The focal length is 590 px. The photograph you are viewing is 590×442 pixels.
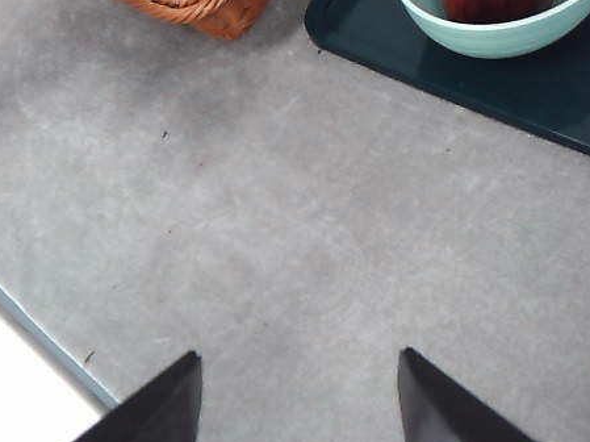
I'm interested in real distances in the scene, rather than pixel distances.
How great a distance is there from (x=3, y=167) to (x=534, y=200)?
383mm

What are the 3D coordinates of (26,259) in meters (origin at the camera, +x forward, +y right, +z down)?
(0.415, -0.187, 0.027)

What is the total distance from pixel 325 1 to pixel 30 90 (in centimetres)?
25.3

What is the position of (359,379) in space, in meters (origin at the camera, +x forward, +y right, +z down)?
(0.304, 0.033, 0.082)

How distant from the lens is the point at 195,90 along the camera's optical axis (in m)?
0.426

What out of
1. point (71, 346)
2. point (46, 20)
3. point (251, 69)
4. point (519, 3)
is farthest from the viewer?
point (46, 20)

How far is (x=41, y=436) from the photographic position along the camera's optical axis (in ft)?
1.162

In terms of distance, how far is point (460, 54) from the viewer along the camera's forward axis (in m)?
0.357

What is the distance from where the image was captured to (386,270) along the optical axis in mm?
322

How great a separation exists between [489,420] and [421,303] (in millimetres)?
222

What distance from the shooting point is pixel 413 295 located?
0.312m

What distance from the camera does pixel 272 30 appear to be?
42.2cm

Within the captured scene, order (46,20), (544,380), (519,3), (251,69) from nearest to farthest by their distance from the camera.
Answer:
(544,380) → (519,3) → (251,69) → (46,20)

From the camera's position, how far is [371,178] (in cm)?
34.8

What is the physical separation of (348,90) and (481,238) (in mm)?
132

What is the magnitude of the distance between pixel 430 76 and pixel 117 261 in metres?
0.229

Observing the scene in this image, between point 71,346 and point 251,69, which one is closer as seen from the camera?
point 71,346

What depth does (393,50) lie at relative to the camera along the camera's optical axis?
14.80 inches

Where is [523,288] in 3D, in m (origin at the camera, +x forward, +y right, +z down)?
(0.294, 0.114, 0.034)

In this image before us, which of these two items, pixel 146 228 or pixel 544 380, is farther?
pixel 146 228

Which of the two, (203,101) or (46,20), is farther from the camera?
(46,20)

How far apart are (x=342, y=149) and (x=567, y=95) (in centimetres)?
12.7

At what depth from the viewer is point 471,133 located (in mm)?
338
